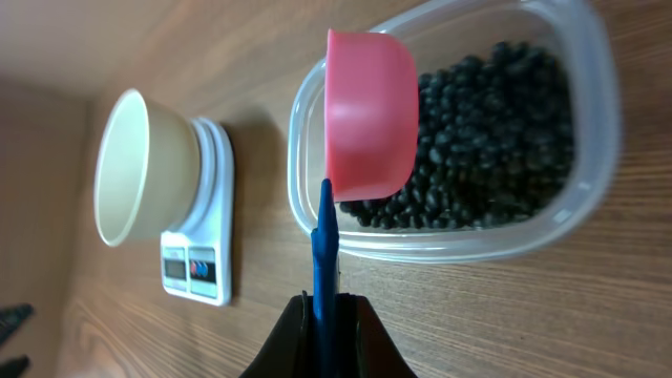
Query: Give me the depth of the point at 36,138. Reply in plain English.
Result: 91.0 centimeters, roughly.
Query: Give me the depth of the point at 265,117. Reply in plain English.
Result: 37.0 centimeters, roughly.
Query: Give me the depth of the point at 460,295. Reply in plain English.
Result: 20.8 centimeters, roughly.
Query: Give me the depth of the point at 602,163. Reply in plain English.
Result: 11.1 centimeters, roughly.
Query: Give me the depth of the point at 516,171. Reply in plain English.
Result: 16.3 centimeters, roughly.
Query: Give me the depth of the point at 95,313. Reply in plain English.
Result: 71.5 centimeters, roughly.
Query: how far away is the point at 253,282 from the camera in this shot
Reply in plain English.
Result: It's about 35.1 centimeters away.
